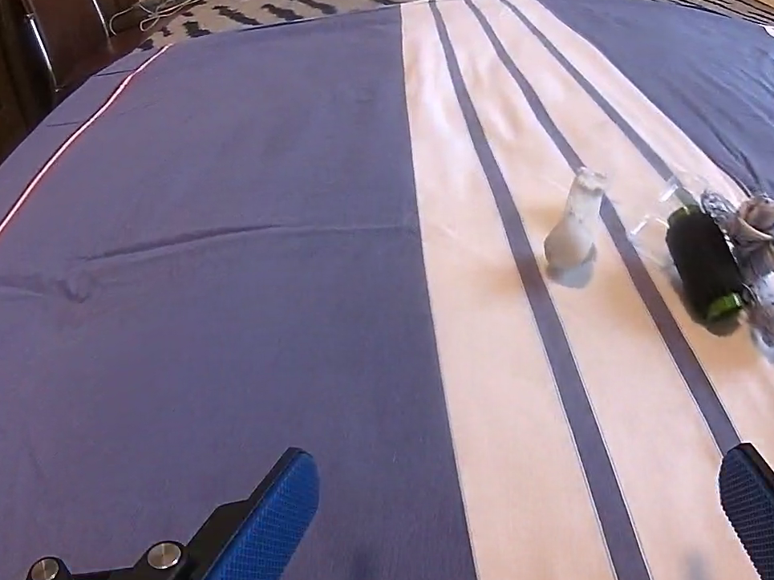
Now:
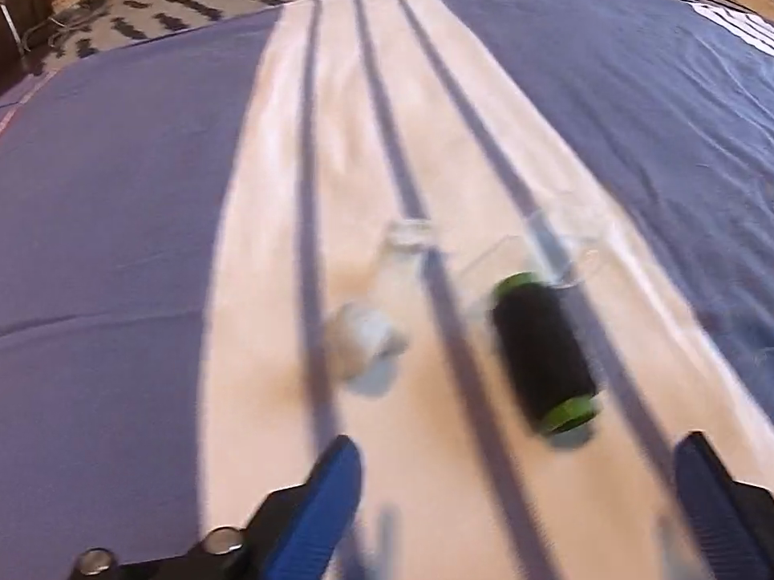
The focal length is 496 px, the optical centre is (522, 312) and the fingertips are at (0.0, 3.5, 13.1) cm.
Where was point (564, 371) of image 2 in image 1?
[727, 276]
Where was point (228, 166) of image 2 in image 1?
[404, 126]
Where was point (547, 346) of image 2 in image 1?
[713, 259]
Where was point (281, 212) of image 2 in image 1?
[466, 162]
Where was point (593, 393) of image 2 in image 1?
[743, 288]
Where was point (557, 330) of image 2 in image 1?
[720, 247]
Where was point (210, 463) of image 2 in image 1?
[445, 330]
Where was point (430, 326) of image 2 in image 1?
[612, 245]
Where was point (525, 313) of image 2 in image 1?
[694, 235]
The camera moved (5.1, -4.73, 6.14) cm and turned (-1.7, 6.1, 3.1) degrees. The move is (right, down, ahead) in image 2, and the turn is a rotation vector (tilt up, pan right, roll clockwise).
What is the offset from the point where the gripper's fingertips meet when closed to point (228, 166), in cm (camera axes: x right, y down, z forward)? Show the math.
Same point in image 1: (404, 126)
Lens distortion: too large to triangulate
Estimated depth ≈ 24.9 cm
Right of the camera ≈ -17.6 cm
Down from the camera ≈ -8.7 cm
Offset = (right, down, depth) - fingertips = (-17.6, -8.7, 24.9) - (0.0, 3.5, 13.1) = (-17.6, -12.2, 11.8) cm
Between the fingers? no
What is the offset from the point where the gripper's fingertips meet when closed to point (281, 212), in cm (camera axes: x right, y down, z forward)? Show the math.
Same point in image 1: (466, 162)
Lens distortion: too large to triangulate
Estimated depth ≈ 22.5 cm
Right of the camera ≈ -12.2 cm
Down from the camera ≈ -5.0 cm
Offset = (right, down, depth) - fingertips = (-12.2, -5.0, 22.5) - (0.0, 3.5, 13.1) = (-12.2, -8.5, 9.4) cm
Between the fingers? no
